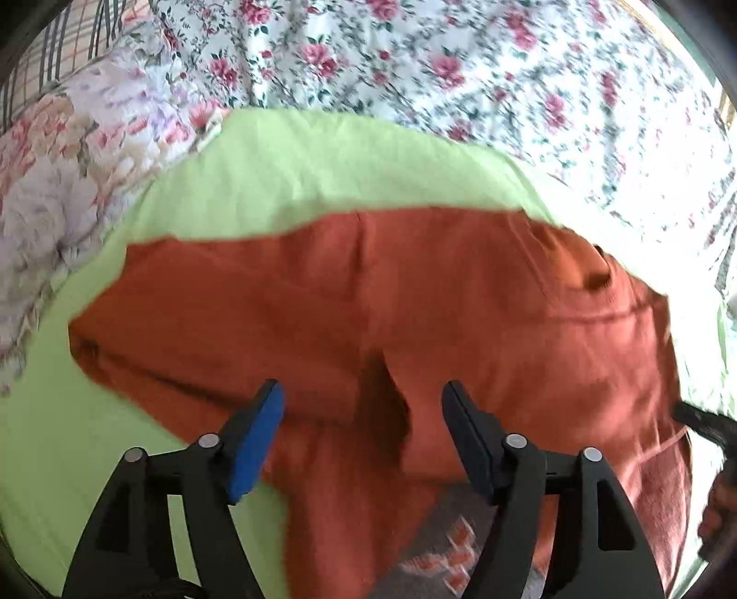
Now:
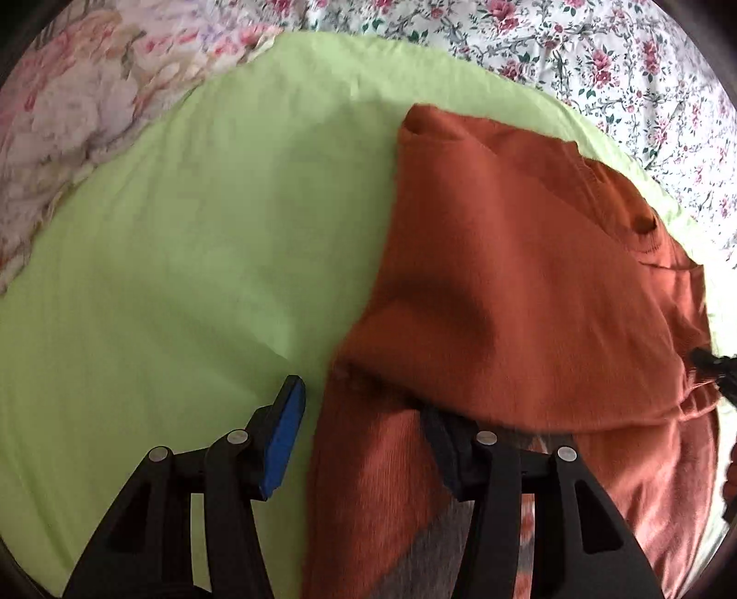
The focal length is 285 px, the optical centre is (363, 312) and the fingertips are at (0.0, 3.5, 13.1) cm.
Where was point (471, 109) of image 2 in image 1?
[416, 193]
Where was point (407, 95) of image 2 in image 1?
[351, 185]
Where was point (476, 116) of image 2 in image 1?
[420, 207]
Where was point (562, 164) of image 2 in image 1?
[507, 243]
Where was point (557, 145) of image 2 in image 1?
[503, 221]
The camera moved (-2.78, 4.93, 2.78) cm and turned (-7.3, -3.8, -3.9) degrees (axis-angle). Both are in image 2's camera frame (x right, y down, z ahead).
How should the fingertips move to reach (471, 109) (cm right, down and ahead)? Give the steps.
In image 1: (416, 193)
Lens distortion: too large to triangulate
Depth ~ 20.6 cm
Right of the camera ~ 10.3 cm
Down from the camera ~ -19.3 cm
From the fingertips = (right, down, depth) - fingertips = (10.3, -19.3, 20.6) - (0.0, 3.5, 13.1) = (10.3, -22.8, 7.5) cm
If I closed now, would that point be between the fingertips? no
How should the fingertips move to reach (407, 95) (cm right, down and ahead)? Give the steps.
In image 1: (351, 185)
Lens distortion: too large to triangulate
Depth ~ 20.3 cm
Right of the camera ~ 4.0 cm
Down from the camera ~ -19.8 cm
From the fingertips = (right, down, depth) - fingertips = (4.0, -19.8, 20.3) - (0.0, 3.5, 13.1) = (4.0, -23.3, 7.2) cm
If I closed now, would that point be between the fingertips? no
